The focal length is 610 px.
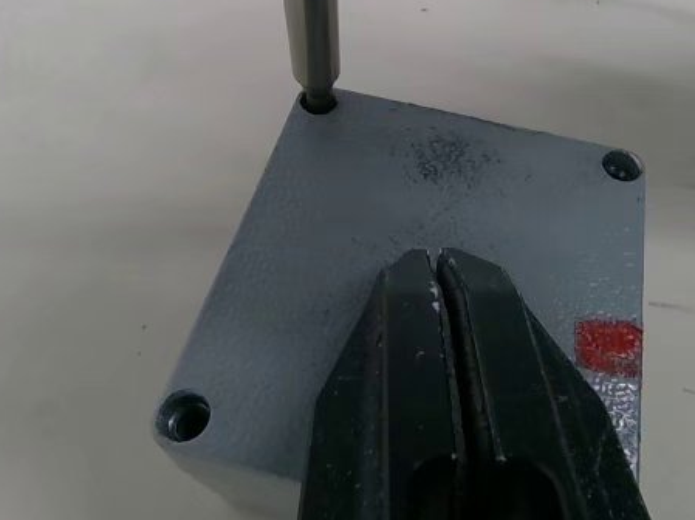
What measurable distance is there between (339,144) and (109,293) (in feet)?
0.26

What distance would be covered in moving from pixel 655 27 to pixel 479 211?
155 mm

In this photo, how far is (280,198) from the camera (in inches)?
4.43

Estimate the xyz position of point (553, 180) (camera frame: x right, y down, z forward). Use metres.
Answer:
(0.039, -0.015, 0.114)

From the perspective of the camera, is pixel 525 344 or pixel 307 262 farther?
pixel 307 262

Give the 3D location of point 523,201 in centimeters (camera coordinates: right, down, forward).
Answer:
(3.3, -1.1, 11.2)

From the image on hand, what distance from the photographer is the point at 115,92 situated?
196mm

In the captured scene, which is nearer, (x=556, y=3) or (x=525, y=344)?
(x=525, y=344)

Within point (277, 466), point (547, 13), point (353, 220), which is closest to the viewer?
point (277, 466)

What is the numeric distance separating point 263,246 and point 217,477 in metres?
0.04

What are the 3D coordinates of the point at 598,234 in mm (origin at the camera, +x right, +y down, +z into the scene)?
(46, -5, 108)

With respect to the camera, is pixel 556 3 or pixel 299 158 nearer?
pixel 299 158

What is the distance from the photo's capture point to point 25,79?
0.656 feet

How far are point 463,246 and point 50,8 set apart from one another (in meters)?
0.19

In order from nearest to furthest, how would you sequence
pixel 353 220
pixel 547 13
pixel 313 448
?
pixel 313 448, pixel 353 220, pixel 547 13

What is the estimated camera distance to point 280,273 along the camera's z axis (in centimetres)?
10.5

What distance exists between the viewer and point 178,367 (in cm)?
9.6

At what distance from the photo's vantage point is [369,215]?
0.361ft

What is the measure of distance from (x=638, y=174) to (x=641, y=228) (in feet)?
0.04

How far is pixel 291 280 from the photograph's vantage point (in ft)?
0.34

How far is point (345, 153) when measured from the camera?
11.7 centimetres

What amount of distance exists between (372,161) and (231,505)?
0.262 feet

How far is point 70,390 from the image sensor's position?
5.86 inches
